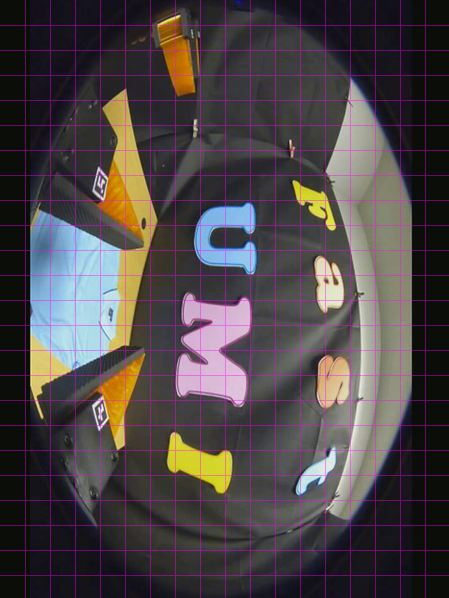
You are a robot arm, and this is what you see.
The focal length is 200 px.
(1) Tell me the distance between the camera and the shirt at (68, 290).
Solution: 38.8 centimetres
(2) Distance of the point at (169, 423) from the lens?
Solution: 58.5 centimetres
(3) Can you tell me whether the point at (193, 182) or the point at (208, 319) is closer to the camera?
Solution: the point at (208, 319)
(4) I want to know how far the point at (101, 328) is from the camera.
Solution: 58.6 centimetres
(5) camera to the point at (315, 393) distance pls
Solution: 56.6 centimetres
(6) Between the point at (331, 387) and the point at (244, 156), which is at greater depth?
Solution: the point at (244, 156)
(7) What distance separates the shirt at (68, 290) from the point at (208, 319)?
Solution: 52.0 centimetres
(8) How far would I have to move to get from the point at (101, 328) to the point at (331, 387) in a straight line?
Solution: 96.9 centimetres
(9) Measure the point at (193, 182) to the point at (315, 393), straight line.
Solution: 101.6 centimetres
